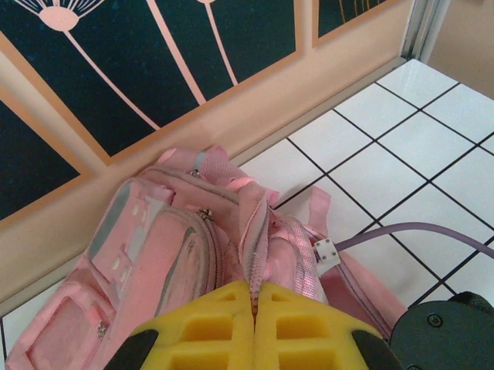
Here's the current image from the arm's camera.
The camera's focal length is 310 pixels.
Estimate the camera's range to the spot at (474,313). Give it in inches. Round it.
around 6 in
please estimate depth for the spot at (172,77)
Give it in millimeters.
around 375 mm
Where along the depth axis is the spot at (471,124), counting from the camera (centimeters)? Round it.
around 46 cm
